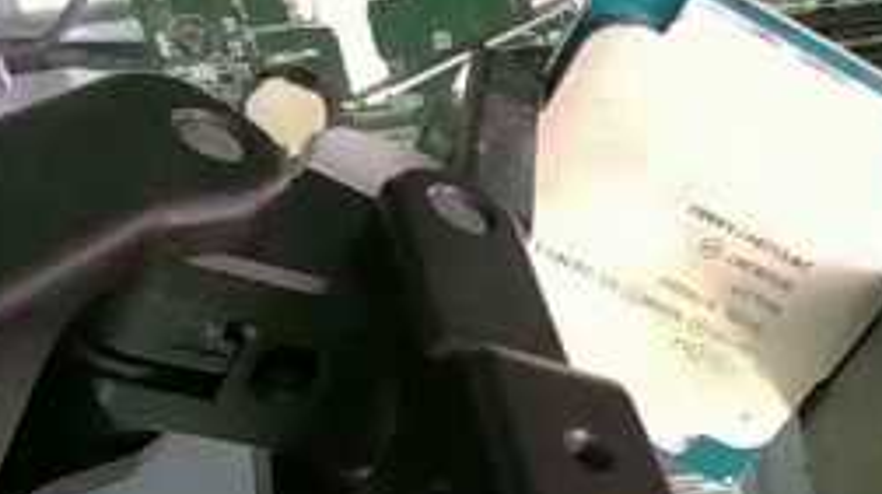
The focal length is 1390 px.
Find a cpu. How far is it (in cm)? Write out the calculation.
Position in the image: (740, 239)
Opposite edges: (544, 108), (856, 339)
Span in pixels = √((856 - 544)² + (339 - 108)²) = 388 px
Real span ≈ 4.2 cm
Distance = focal length × real span / span in pixels = 1390 × 4.2 / 388 = 15.0 cm
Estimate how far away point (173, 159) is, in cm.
10.0
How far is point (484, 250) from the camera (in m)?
0.107
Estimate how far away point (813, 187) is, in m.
0.143
